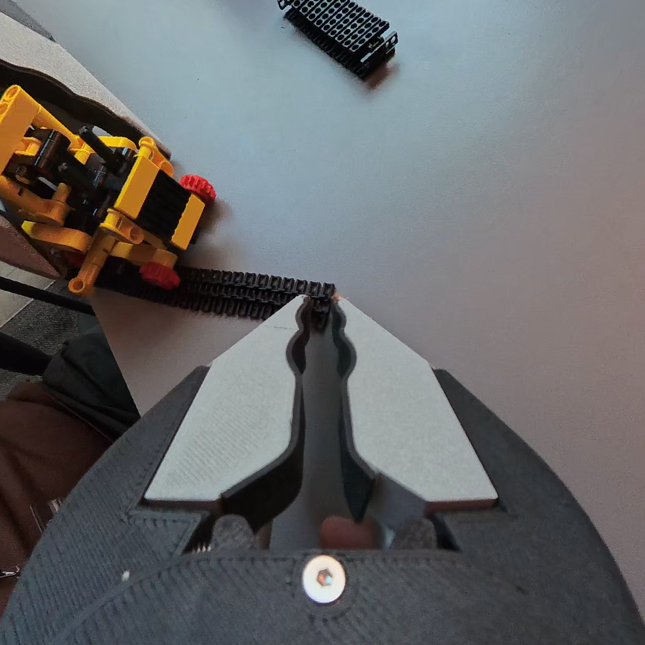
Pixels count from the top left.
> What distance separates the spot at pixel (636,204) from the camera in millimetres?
135
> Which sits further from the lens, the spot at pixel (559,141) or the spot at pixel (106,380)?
spot at pixel (106,380)
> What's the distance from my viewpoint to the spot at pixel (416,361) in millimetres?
98
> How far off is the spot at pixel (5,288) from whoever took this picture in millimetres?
846
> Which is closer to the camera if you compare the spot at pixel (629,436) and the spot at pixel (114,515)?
spot at pixel (114,515)
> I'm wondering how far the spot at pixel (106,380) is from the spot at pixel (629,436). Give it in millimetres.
388
